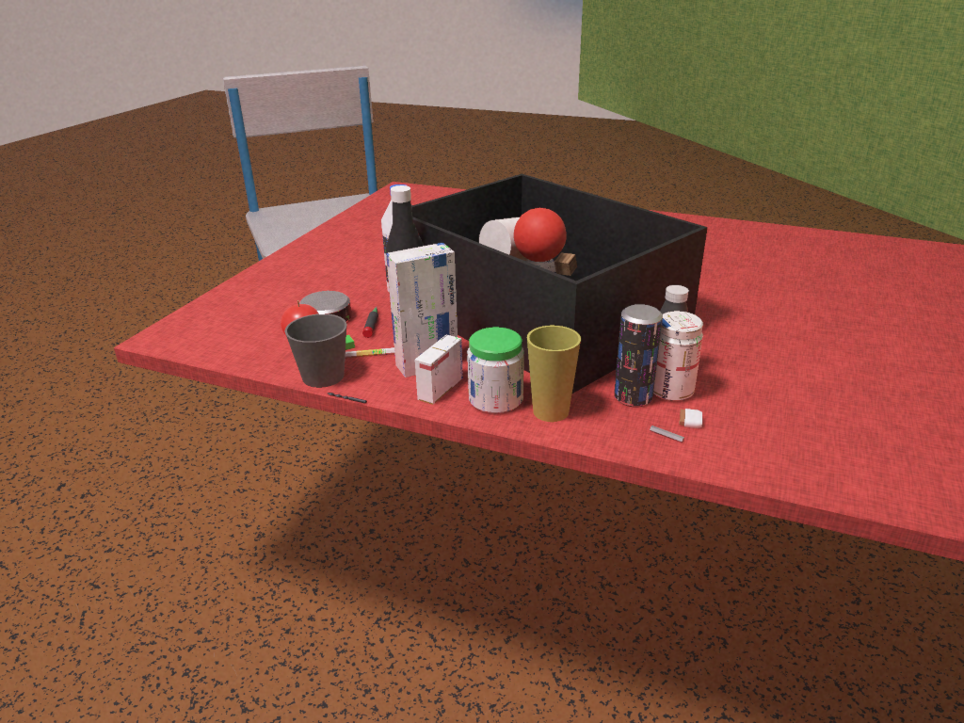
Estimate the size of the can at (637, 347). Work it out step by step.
Physical span ≈ 13.9 cm
Edge pixels: (631, 406), (643, 305)
Span in the image = √((643 - 631)² + (406 - 305)²) = 102 px
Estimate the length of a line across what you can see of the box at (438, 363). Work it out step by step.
Physical span ≈ 7.9 cm
Edge pixels: (438, 341), (440, 397)
Span in the image = √((440 - 438)² + (397 - 341)²) = 56 px
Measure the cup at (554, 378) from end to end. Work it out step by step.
Physical span ≈ 12.6 cm
Edge pixels: (554, 326), (554, 421)
Span in the image = 421 - 326 = 95 px
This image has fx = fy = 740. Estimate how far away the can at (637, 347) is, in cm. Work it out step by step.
Depth = focal length · physical span / span in the image = 740 · 13.9 / 102 = 100.8 cm
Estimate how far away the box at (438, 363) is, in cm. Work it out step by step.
Depth = focal length · physical span / span in the image = 740 · 7.9 / 56 = 104.4 cm
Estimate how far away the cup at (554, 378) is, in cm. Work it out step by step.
Depth = focal length · physical span / span in the image = 740 · 12.6 / 95 = 98.1 cm
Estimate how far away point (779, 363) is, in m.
1.102
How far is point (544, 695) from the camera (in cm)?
134.0
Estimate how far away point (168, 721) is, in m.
1.306
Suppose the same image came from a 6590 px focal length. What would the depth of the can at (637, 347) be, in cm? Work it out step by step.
Depth = focal length · physical span / span in the image = 6590 · 13.9 / 102 = 898.0 cm
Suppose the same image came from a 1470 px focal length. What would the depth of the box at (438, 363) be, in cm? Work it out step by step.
Depth = focal length · physical span / span in the image = 1470 · 7.9 / 56 = 207.4 cm
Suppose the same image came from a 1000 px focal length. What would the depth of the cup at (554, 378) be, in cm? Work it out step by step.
Depth = focal length · physical span / span in the image = 1000 · 12.6 / 95 = 132.6 cm
